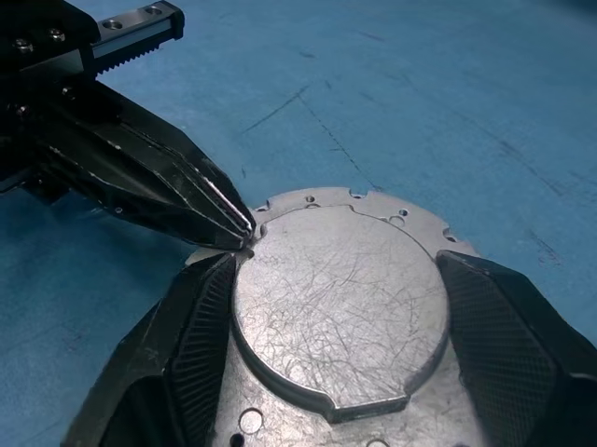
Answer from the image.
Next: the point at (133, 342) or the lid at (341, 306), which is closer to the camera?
The point at (133, 342)
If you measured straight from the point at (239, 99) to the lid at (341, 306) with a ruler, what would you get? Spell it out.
Seventeen centimetres
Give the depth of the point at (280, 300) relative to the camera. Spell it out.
Nine centimetres
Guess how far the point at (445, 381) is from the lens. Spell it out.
Eight centimetres
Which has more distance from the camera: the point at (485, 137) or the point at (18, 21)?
The point at (485, 137)
